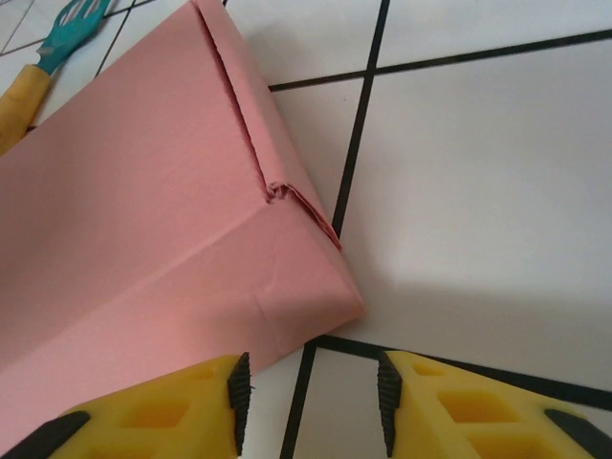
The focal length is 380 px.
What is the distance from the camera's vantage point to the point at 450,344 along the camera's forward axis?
0.314ft

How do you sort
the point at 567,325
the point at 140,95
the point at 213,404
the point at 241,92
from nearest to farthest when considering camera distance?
the point at 213,404 < the point at 567,325 < the point at 241,92 < the point at 140,95

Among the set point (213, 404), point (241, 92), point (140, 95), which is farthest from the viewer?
point (140, 95)

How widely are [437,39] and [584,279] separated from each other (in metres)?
0.095

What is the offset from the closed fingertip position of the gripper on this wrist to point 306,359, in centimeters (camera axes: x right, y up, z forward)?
(-0.2, -0.3, 1.8)

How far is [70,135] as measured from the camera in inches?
5.60

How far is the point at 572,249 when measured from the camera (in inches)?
3.61

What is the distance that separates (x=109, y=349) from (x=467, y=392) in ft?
0.295

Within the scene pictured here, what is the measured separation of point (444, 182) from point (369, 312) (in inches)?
1.77

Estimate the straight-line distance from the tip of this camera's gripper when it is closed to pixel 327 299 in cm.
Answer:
1.9

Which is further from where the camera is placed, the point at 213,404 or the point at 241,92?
the point at 241,92

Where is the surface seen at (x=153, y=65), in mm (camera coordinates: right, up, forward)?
(-55, 60, 135)

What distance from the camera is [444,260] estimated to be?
105 mm

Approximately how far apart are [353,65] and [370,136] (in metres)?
0.037

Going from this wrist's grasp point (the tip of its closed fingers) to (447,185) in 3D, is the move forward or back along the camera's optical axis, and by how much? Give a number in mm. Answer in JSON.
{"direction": "forward", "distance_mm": 20}

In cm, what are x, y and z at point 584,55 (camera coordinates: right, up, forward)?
(8.1, 5.2, 10.9)

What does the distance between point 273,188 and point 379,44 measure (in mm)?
96

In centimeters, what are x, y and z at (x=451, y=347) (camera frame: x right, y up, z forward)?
(3.7, -2.9, 9.5)

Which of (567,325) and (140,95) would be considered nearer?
(567,325)

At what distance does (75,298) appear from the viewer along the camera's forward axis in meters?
0.101

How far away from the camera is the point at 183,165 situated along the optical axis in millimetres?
104

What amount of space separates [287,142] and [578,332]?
0.319ft

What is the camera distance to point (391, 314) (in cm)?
10.5

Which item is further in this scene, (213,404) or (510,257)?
(510,257)

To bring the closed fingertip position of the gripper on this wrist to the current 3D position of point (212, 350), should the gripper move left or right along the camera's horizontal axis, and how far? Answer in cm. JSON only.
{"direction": "left", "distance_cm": 2.9}

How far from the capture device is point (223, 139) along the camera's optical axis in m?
0.101

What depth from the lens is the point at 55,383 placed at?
10.8 centimetres
